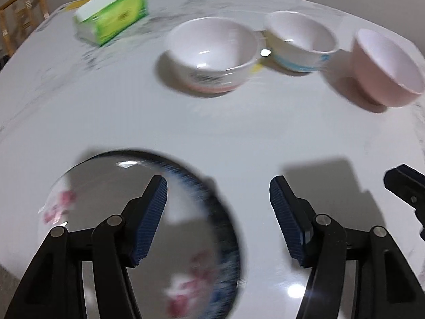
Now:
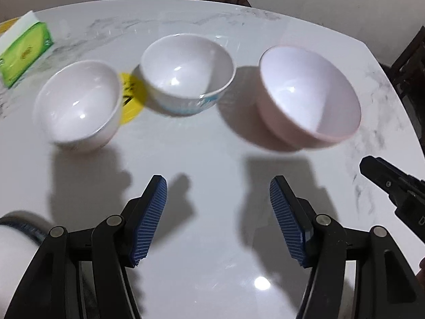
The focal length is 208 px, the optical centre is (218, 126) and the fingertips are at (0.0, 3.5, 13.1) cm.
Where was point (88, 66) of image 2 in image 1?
[218, 22]
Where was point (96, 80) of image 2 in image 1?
[229, 34]
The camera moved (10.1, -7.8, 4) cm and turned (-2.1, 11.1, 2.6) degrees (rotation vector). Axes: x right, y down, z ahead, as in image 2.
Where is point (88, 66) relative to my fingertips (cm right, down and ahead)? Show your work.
In image 1: (218, 22)
Lens distortion: too large to triangulate
Depth by eye: about 21.3 cm
Right of the camera: about -16.0 cm
Down from the camera: about -7.3 cm
From the fingertips = (right, down, depth) - fingertips = (-16.0, -7.3, 21.3) - (0.0, 3.5, 13.1) = (-16.0, -10.8, 8.2) cm
Between the fingers? no
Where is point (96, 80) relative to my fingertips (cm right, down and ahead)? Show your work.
In image 1: (229, 34)
Lens distortion: too large to triangulate
Depth by eye: about 22.6 cm
Right of the camera: about -15.3 cm
Down from the camera: about -5.7 cm
From the fingertips = (right, down, depth) - fingertips = (-15.3, -5.7, 22.6) - (0.0, 3.5, 13.1) = (-15.3, -9.2, 9.5) cm
Between the fingers? no
